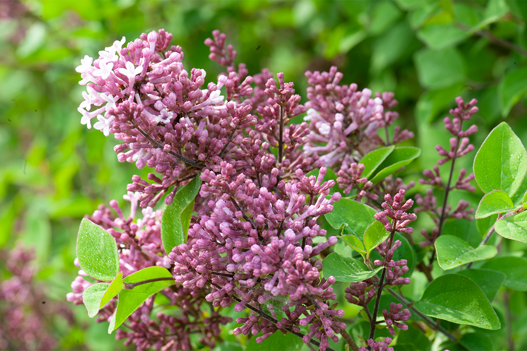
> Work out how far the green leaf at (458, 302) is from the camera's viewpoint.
26.9 centimetres.
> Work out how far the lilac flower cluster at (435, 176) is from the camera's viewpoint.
32.6 centimetres.
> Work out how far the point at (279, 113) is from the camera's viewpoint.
28.6 centimetres.
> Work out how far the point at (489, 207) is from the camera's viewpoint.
26.4 centimetres.
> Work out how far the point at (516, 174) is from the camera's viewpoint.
27.3 centimetres.
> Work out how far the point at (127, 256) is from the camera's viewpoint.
30.2 centimetres.
